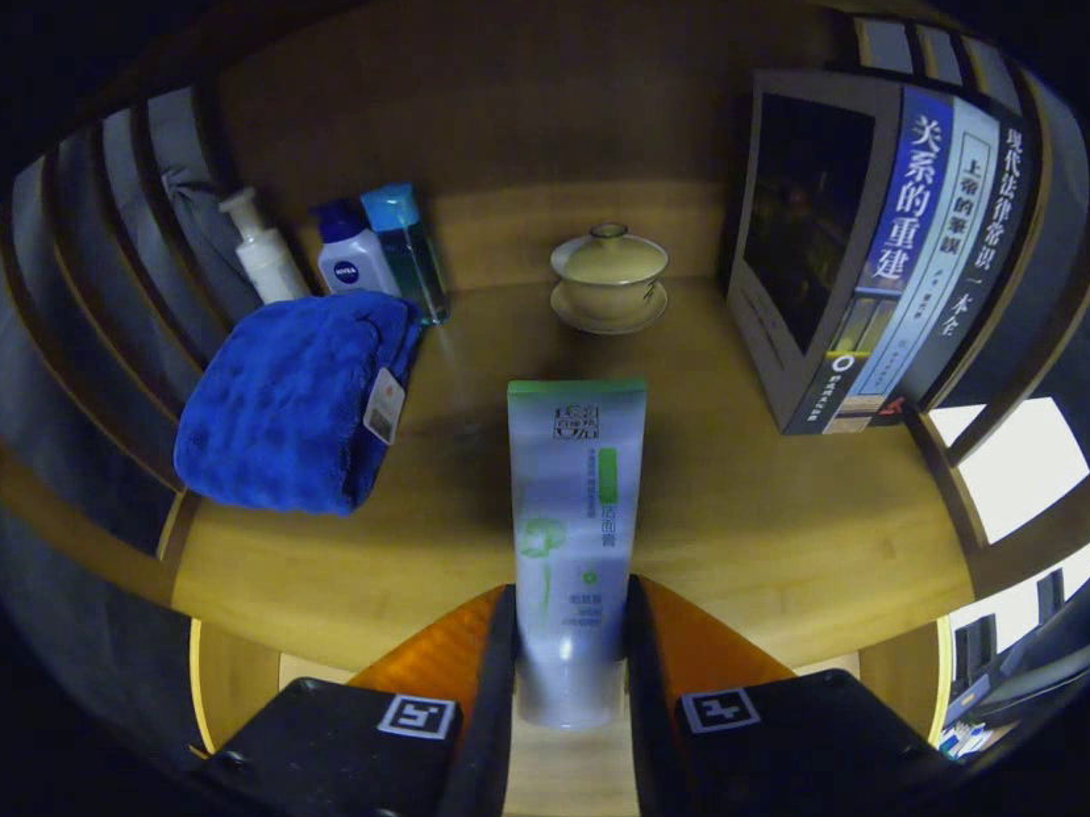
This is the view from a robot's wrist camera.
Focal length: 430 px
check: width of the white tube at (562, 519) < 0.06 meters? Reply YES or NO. YES
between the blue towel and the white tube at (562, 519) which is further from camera the blue towel
